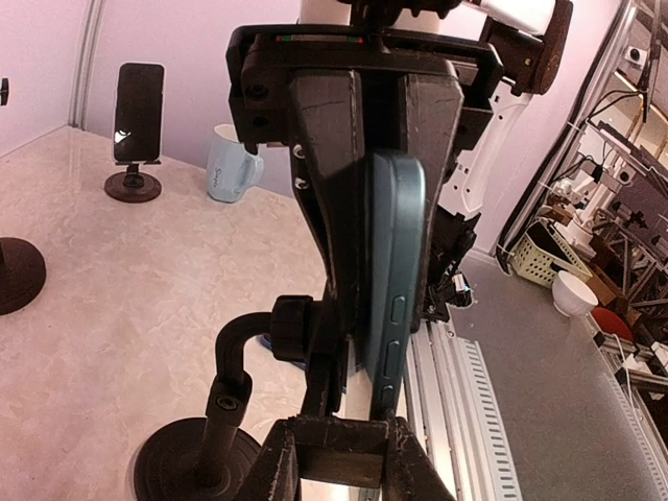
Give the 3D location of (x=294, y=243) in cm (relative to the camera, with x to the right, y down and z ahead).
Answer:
(-6.1, -1.1, 55.7)

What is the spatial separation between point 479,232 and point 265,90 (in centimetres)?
76.1

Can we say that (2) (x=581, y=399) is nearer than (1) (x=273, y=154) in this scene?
Yes

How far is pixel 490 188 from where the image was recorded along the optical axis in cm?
73.4

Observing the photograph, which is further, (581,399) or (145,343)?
(581,399)

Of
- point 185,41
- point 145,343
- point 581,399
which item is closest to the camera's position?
point 145,343

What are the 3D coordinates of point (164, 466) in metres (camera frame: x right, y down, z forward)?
(-0.124, 0.156, 0.217)

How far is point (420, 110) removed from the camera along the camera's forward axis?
3.87 inches

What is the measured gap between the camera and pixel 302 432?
0.079 meters

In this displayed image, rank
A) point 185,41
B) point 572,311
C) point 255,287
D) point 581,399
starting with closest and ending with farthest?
point 255,287 < point 581,399 < point 185,41 < point 572,311

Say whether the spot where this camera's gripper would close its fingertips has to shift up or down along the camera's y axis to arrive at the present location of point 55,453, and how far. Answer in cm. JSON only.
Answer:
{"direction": "down", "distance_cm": 10.4}

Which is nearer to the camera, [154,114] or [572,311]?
[154,114]

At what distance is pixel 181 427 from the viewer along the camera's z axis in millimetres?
254

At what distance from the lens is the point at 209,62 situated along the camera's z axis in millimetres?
616

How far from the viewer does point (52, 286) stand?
31.4cm

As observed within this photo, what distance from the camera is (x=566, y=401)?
461mm

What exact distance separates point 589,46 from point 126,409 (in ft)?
3.065

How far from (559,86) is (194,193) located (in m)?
0.730

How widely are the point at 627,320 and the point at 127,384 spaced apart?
368.3 cm

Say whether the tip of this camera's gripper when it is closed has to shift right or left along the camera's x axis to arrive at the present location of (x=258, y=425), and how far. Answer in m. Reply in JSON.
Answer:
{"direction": "left", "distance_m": 0.069}

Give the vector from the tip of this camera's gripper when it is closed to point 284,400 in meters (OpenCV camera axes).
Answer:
(-0.049, 0.090, 0.234)

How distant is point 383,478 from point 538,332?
65.2cm

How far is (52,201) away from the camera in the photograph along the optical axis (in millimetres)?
414

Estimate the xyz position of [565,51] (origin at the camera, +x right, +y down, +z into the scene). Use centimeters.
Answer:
(46.1, -40.0, 56.4)

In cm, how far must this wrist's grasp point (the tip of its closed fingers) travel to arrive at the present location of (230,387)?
8.1

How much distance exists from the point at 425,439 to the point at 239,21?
28.10 inches

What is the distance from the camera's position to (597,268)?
9.785 ft
